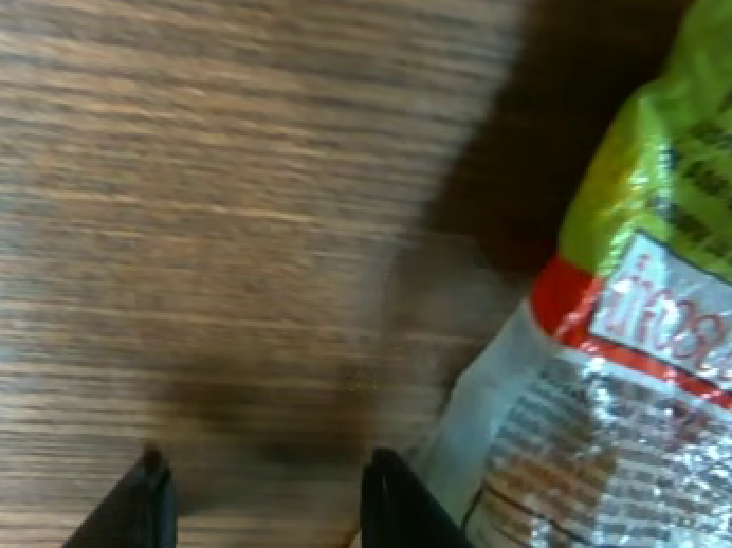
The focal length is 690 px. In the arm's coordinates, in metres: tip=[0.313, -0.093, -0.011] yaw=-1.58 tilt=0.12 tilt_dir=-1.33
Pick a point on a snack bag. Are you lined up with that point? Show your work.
Snack bag: at (682, 462)
Where the gripper would land: (263, 465)
Error right in the picture ≈ 0.053 m
Error up in the picture ≈ 0.008 m
Picture right, in the arm's axes = (cos(yaw), sin(yaw)) = (cos(-1.58), sin(-1.58)) = (-0.009, -1.000)
Picture up, in the arm's axes = (-sin(yaw), cos(yaw)) = (1.000, -0.009)
Move = error right × picture right + error up × picture up = 0.053 × (-0.009, -1.000) + 0.008 × (1.000, -0.009) = (0.008, -0.053) m
Goal = tip + move = (0.313, -0.093) + (0.008, -0.053) = (0.321, -0.146) m
Distance to move = √(0.008² + (-0.053)²) = 0.054 m
Lined up (within 0.02 m)? 0.054 ≥ 0.02, so no
